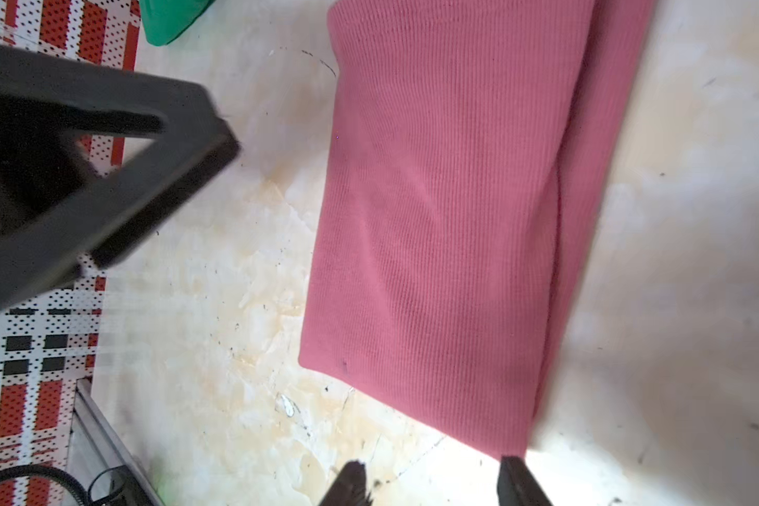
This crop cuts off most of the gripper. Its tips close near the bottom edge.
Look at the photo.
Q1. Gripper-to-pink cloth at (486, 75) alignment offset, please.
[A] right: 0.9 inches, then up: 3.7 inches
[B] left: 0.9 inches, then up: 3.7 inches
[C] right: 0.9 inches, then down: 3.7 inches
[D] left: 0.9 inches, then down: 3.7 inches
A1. A

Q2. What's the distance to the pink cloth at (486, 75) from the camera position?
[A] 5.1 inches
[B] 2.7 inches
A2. A

